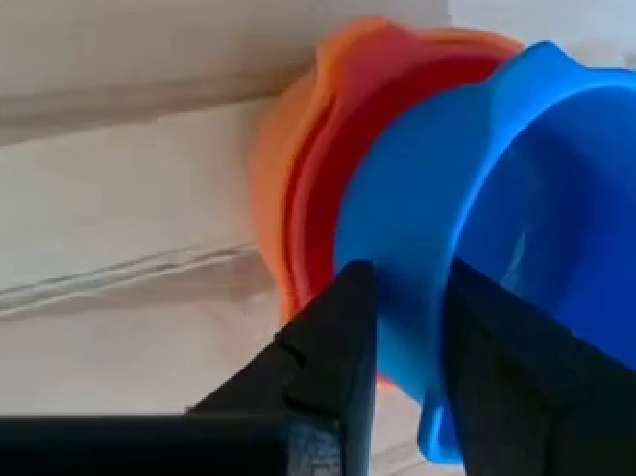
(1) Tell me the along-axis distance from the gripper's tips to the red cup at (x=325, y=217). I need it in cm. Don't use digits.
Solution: Two centimetres
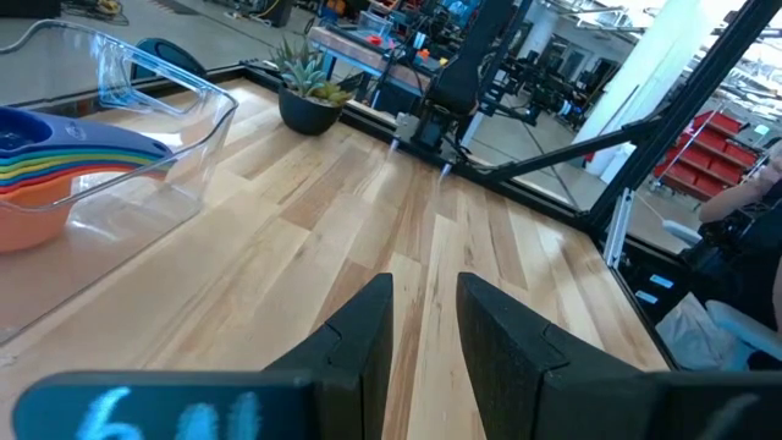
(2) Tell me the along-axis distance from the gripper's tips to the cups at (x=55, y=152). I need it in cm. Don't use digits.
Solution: Fifteen centimetres
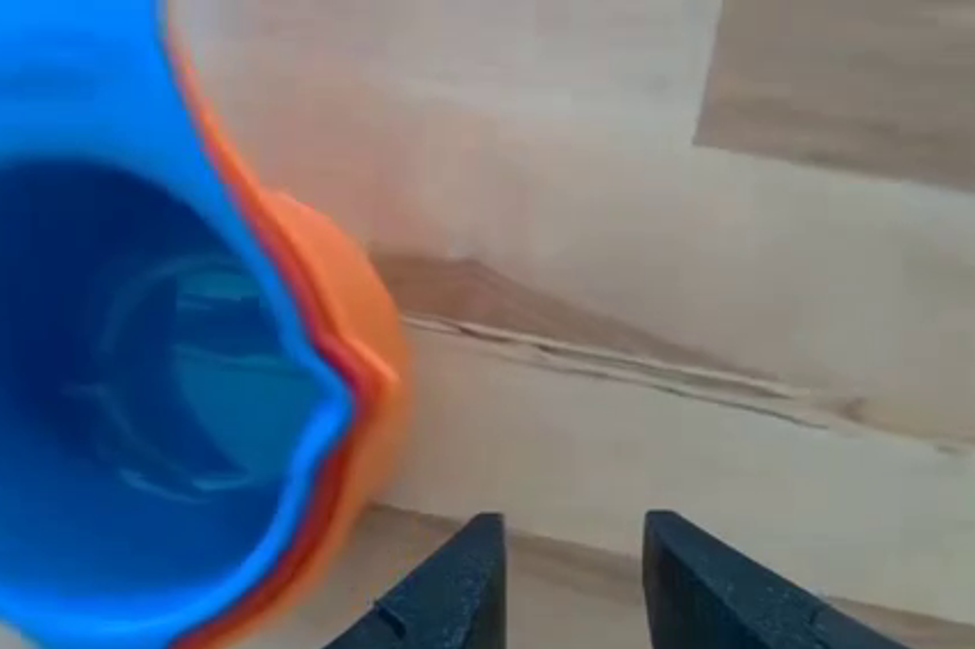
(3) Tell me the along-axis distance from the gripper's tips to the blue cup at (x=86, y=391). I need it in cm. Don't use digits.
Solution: Five centimetres
